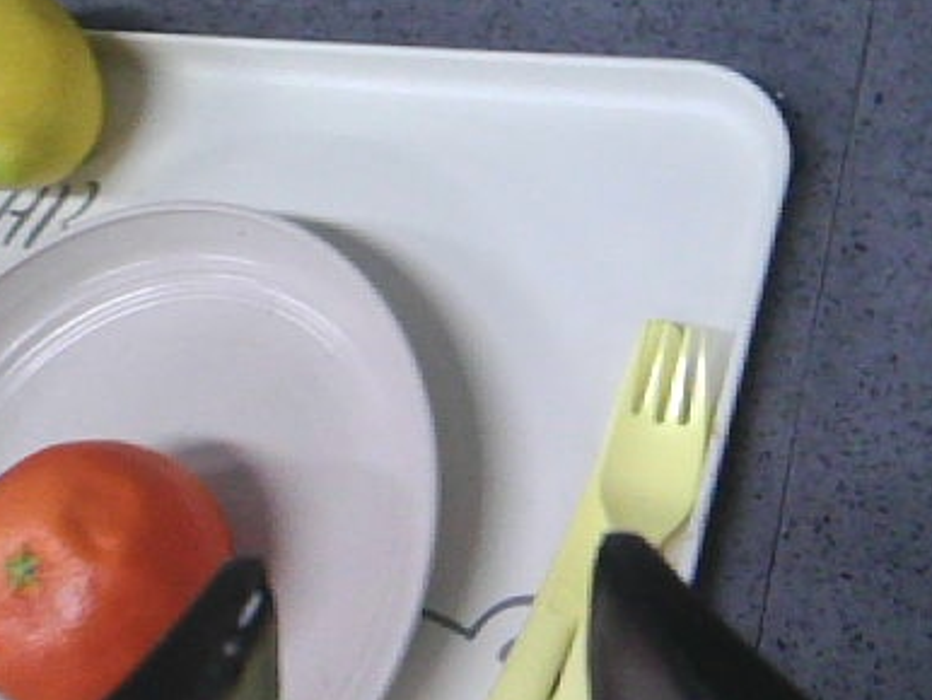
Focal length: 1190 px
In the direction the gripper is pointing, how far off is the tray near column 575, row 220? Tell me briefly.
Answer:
22.0 centimeters more.
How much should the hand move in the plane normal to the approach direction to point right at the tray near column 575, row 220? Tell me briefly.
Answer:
You'd move 3.8 centimeters to the right and 2.2 centimeters down.
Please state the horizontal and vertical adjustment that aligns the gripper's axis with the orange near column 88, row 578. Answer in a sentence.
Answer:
The gripper should go 8.0 centimeters to the left and 8.2 centimeters down.
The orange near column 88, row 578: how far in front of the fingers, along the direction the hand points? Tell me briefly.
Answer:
Roughly 13.5 centimeters ahead of the tips.
